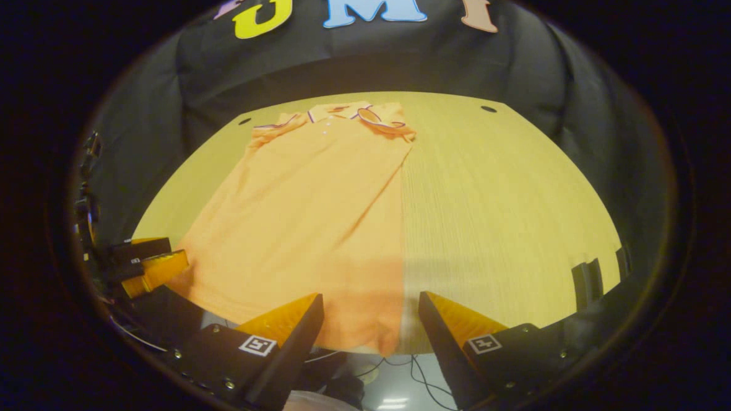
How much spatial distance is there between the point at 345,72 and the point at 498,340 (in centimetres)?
78.3

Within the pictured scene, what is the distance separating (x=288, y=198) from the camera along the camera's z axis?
10.20 inches

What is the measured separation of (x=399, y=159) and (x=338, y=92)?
52.1 centimetres

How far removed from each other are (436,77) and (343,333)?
31.21 inches

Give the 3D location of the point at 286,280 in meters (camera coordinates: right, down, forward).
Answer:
(-0.083, 0.086, 0.179)

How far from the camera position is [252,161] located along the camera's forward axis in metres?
0.336

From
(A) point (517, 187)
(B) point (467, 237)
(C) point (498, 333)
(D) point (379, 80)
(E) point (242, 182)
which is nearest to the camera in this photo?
(C) point (498, 333)

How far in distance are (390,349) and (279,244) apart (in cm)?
17.2

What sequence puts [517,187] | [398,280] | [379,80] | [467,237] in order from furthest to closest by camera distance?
1. [379,80]
2. [517,187]
3. [467,237]
4. [398,280]

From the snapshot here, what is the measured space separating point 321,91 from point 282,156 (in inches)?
18.38

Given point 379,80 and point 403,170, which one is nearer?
point 403,170

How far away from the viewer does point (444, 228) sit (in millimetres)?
208

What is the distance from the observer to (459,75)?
49.4cm

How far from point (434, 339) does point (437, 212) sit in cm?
16.3

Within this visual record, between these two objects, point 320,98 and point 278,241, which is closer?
point 278,241

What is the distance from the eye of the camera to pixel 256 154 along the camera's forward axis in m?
0.352

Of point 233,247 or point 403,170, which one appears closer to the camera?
point 233,247

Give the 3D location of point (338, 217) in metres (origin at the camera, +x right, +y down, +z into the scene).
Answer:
(-0.031, 0.016, 0.231)

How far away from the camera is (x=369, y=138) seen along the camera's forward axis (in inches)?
13.59

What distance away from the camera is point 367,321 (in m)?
0.148

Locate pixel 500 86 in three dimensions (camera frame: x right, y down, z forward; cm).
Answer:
(50.3, -52.1, 48.1)

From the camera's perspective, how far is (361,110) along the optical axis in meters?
0.383

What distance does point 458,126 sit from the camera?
37.5 cm
